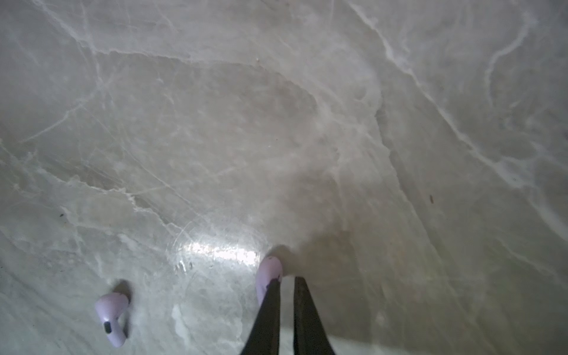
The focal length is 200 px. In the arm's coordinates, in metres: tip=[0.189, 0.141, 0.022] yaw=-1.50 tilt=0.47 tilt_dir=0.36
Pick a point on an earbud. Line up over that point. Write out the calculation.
Earbud: at (111, 305)
Spot straight below the gripper: (287, 274)
Offset right in the image ≈ -0.102 m
Offset up in the image ≈ -0.019 m
Image right, in the arm's axes = (cos(yaw), sin(yaw)) = (cos(-1.50), sin(-1.50)) = (0.071, -0.997)
Image up, in the arm's axes = (-sin(yaw), cos(yaw)) = (0.997, 0.071)
Move = offset right * image right + offset up * image up = -0.102 * (0.071, -0.997) + (-0.019) * (0.997, 0.071) = (-0.026, 0.100) m
Goal = tip + move = (0.189, 0.141) + (-0.026, 0.100) = (0.163, 0.241) m
Length of the move = sqrt((-0.026)^2 + 0.100^2) = 0.103 m
Already lined up (within 0.02 m)? 0.103 >= 0.02, so no
